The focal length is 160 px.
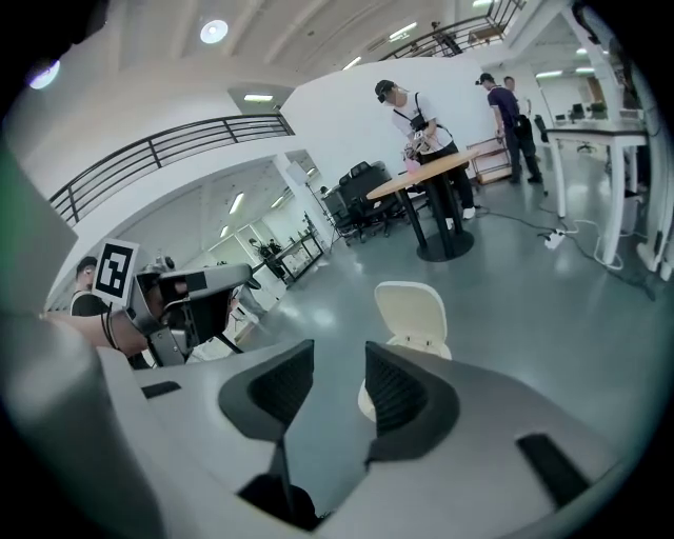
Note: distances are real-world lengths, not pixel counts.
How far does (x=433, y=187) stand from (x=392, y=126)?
7.082 feet

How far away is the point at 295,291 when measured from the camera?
2492 millimetres

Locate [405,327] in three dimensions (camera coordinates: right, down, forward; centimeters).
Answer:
(20.7, 18.2, 44.4)

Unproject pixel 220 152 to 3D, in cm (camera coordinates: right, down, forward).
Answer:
(-198.0, -196.5, 197.5)

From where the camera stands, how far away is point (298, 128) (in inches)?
118.15

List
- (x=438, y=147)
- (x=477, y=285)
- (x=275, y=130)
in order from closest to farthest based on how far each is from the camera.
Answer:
(x=477, y=285), (x=438, y=147), (x=275, y=130)

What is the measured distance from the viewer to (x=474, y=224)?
4.251 feet

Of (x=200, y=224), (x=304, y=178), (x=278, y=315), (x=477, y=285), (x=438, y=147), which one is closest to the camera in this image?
(x=477, y=285)

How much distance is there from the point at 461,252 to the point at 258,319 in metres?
2.804

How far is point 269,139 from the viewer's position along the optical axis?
263.5cm

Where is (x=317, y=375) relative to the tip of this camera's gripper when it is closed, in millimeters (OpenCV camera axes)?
(-131, 683, 861)

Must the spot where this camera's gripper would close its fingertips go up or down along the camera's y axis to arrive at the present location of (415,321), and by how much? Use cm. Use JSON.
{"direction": "down", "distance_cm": 9.5}

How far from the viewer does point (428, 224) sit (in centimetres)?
185.2

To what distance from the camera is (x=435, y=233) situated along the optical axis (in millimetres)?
1600

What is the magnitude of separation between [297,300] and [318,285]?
35.9 centimetres

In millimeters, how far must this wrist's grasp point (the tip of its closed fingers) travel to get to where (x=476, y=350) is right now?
883

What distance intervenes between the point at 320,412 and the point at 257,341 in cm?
141.5

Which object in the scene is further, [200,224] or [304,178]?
[200,224]

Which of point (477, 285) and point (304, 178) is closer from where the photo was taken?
point (477, 285)

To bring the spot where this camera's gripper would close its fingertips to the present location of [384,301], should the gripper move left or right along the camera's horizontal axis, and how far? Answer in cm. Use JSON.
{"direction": "right", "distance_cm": 13.9}

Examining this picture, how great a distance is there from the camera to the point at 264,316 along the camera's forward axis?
2.317 meters

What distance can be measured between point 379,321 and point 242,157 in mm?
3335

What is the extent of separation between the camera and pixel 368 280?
160.8 centimetres

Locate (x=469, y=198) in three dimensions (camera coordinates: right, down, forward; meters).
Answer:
(1.414, -0.750, 1.346)

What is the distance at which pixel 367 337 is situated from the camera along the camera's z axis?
3.387 feet

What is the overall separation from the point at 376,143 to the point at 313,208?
5.884 ft

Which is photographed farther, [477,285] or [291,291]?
[291,291]
